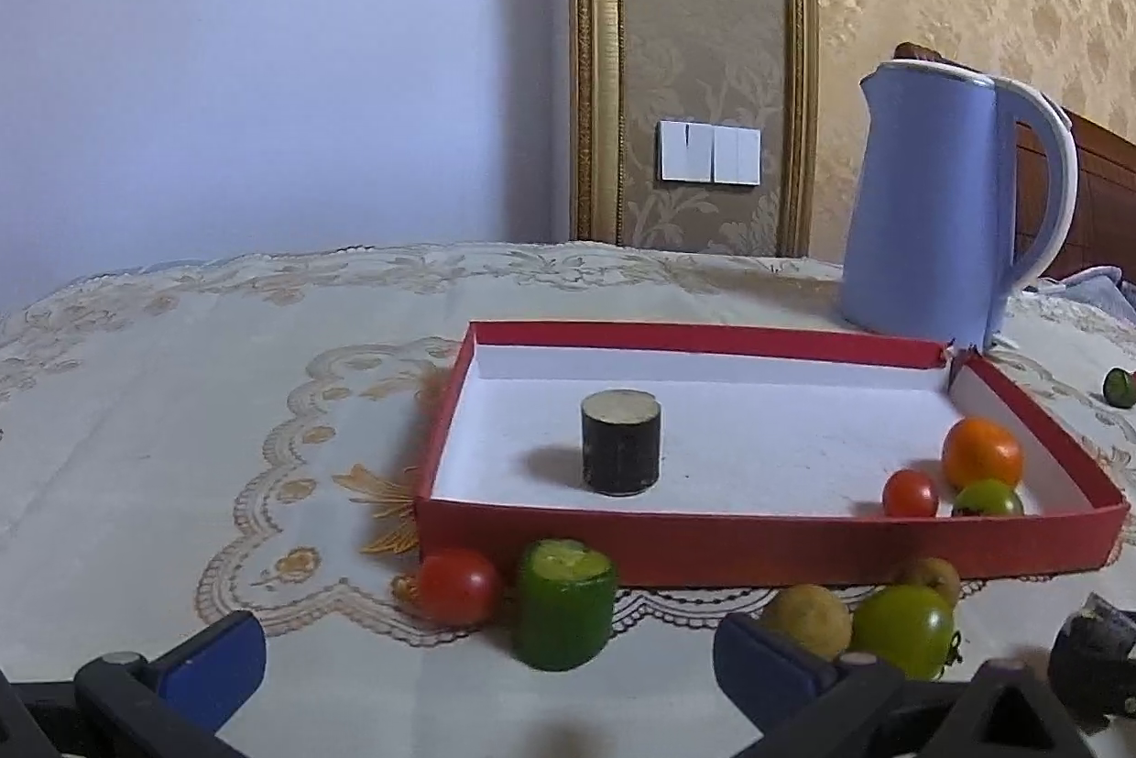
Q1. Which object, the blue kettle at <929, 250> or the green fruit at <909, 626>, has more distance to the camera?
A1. The blue kettle.

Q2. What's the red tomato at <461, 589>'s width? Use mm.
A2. 27 millimeters.

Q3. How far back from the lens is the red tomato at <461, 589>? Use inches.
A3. 8.3 inches.

